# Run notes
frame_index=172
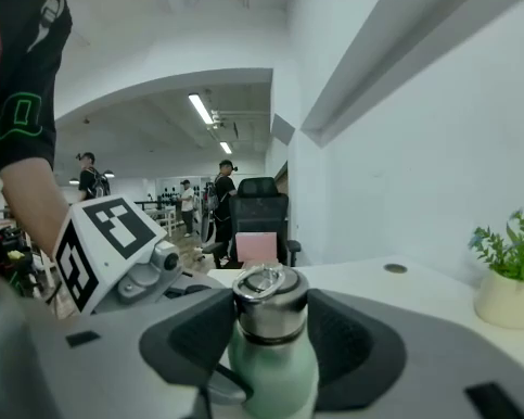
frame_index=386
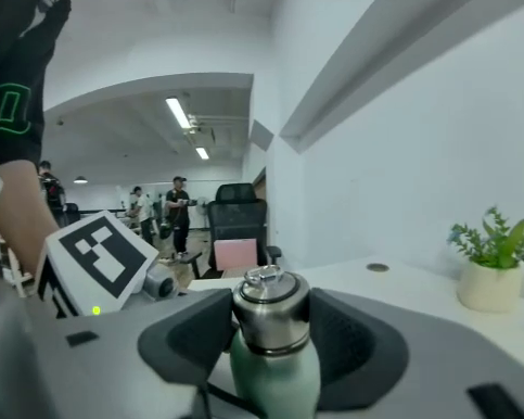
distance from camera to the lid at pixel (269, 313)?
0.085 meters
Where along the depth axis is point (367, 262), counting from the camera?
0.438 meters
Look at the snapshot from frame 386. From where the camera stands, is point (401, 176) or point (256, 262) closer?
point (401, 176)
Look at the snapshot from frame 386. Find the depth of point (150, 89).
1.269 meters
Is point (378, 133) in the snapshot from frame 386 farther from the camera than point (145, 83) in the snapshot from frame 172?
no
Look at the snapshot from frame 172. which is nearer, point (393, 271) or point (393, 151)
point (393, 271)
